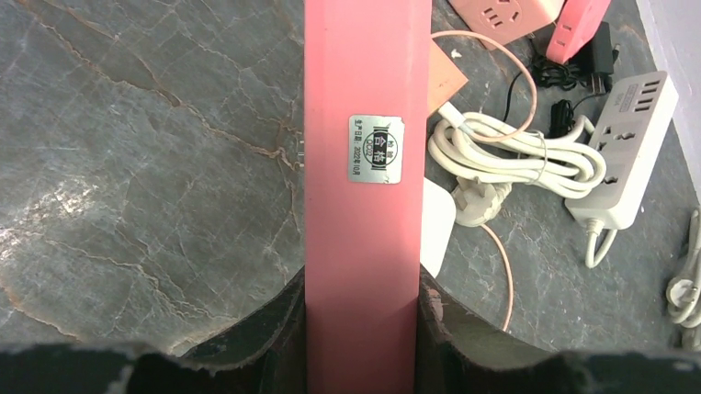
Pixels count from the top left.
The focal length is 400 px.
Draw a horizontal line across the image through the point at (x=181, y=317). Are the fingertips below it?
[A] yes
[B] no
[B] no
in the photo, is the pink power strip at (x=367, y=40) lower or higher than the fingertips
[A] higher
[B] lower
[A] higher
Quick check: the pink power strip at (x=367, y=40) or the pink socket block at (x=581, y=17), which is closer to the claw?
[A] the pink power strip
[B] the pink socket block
[A] the pink power strip
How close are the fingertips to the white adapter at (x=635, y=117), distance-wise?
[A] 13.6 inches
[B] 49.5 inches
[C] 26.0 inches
[A] 13.6 inches
